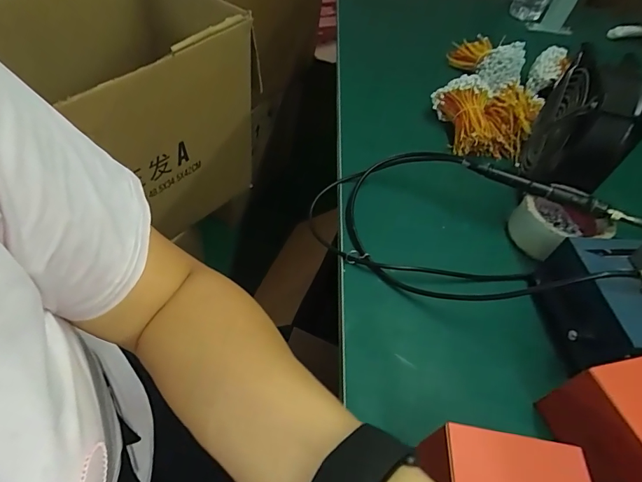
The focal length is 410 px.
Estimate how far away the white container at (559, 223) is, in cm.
45.1
